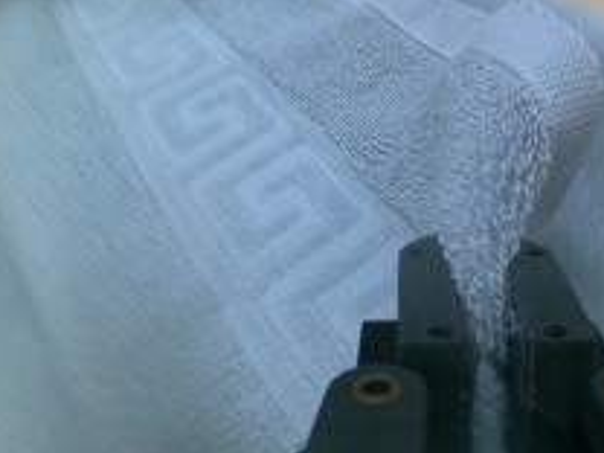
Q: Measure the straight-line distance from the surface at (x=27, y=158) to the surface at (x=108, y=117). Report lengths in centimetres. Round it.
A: 3 centimetres
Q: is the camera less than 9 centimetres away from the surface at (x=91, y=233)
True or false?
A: false
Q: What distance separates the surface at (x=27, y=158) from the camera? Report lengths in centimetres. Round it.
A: 22 centimetres
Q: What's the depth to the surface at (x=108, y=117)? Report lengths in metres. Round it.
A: 0.22 metres
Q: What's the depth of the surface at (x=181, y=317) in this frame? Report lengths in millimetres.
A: 169 millimetres
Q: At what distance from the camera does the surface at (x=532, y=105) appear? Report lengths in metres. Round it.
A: 0.10 metres
